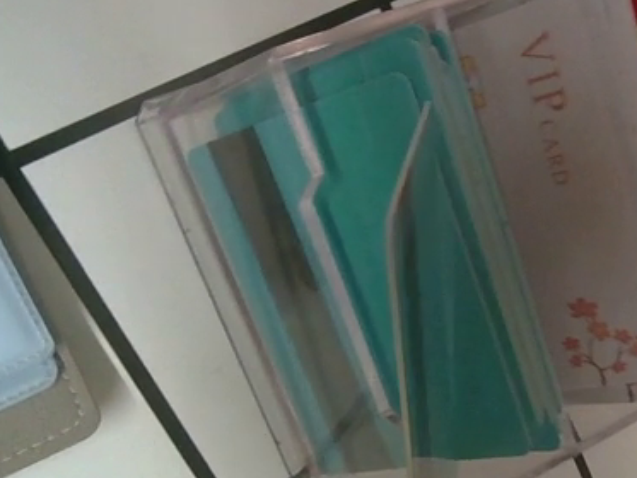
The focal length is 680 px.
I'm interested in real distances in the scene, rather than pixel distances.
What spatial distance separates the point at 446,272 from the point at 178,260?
0.217 ft

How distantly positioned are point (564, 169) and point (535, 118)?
12mm

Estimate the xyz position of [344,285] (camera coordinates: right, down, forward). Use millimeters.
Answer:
(5, 10, 137)

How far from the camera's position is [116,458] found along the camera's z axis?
15.7 centimetres

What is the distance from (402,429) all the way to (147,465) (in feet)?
0.202

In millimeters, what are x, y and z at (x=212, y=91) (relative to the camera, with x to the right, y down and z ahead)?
(-22, -31, 150)

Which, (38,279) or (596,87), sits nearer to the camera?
(596,87)

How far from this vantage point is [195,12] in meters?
0.163

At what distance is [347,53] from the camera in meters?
0.127

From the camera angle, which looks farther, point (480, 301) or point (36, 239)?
point (36, 239)

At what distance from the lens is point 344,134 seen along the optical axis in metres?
0.129

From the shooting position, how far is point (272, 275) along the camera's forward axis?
151 millimetres

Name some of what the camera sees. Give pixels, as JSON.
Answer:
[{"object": "clear box", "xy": [219, 132]}]

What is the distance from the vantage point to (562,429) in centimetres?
13.7

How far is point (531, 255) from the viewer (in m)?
0.142

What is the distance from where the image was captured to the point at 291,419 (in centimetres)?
16.8

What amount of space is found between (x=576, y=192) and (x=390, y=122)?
0.043 meters
